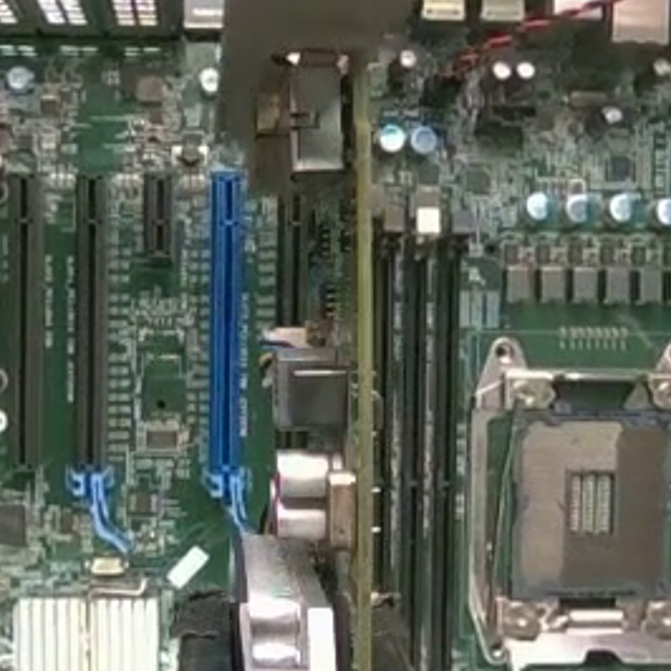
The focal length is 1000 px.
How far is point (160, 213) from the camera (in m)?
0.30
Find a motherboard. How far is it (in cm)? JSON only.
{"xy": [155, 399], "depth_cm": 30.6}
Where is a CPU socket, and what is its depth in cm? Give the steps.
Position in the image: (581, 510)
Endpoints: (590, 369), (590, 631)
Apparent size = 631 - 369 = 262 px
Physical size ≈ 8.2 cm
Depth = focal length · physical size / apparent size = 1000 · 8.2 / 262 = 31.3 cm
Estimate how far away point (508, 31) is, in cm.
30.1
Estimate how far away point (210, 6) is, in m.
0.28
